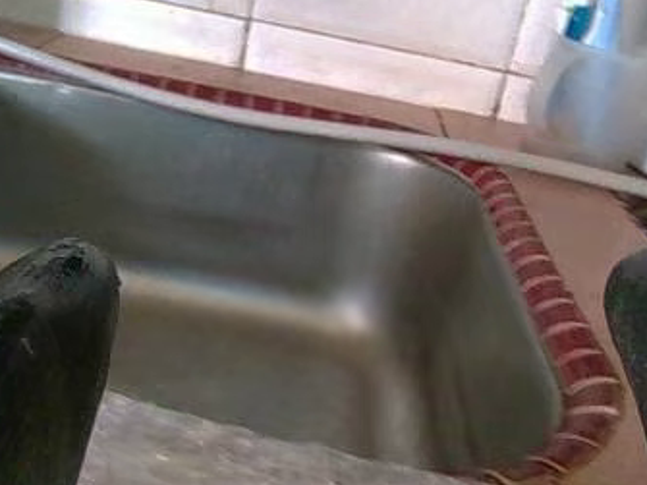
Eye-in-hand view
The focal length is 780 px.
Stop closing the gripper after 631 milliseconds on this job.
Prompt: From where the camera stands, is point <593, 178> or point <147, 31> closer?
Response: point <593, 178>

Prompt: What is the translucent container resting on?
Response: It is resting on the brownish tiled counter.

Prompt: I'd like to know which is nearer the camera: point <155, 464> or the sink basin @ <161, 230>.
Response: point <155, 464>

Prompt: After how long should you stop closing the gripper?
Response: I should stop closing it after 631 milliseconds.

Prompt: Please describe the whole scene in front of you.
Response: A metal sink with a dark red, striped tile border is set into a brownish counter, and a pale hose or cable runs across its back edge. Behind it is a white tiled wall, with a translucent container holding something blue at the upper right. Two dark gripper fingers reach into view from the left and right.

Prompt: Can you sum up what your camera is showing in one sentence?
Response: I see an empty stainless steel sink set into a tiled counter, with a dark gripper finger at each side of the view.

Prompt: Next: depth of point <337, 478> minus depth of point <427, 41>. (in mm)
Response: -388 millimeters

